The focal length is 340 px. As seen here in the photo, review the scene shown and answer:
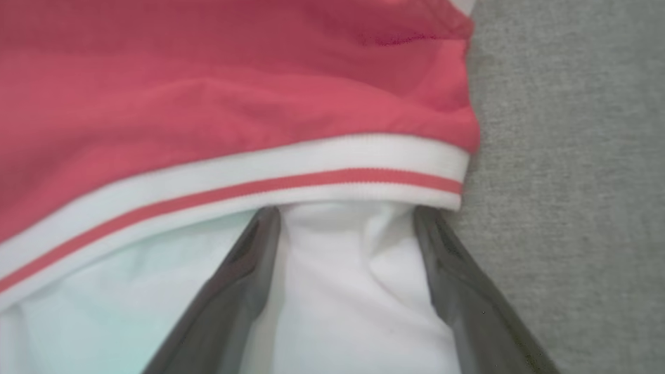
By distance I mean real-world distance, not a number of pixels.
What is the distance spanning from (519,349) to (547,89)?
8.9 centimetres

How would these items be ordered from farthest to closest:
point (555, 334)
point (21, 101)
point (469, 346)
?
1. point (21, 101)
2. point (555, 334)
3. point (469, 346)

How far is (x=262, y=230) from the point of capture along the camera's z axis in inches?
3.56

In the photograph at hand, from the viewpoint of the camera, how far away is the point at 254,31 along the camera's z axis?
10.9 centimetres

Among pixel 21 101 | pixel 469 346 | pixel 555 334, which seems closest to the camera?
pixel 469 346

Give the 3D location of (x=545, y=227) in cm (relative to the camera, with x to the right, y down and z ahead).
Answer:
(6.4, 1.2, 10.0)

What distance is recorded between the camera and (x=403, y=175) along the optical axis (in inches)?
3.58

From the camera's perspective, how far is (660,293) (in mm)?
90

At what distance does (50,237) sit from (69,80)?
5.2 cm

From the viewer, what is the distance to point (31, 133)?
10.6cm

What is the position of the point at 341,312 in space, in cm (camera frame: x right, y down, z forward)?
(0.2, 3.3, 8.9)

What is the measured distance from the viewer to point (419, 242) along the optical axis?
0.093m

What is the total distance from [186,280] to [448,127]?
3.34 inches

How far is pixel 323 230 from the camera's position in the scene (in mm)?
96

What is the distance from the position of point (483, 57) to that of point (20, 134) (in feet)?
0.504

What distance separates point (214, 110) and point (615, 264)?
125mm

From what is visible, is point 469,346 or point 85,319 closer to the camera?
point 469,346

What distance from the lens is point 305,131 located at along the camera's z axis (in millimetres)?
98

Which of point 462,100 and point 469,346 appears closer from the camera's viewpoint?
point 469,346

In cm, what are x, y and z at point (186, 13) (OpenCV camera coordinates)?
(-4.7, -5.6, 11.0)

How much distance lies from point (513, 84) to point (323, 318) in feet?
0.318

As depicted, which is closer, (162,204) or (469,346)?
(469,346)

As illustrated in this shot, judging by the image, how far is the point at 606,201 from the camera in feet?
0.322
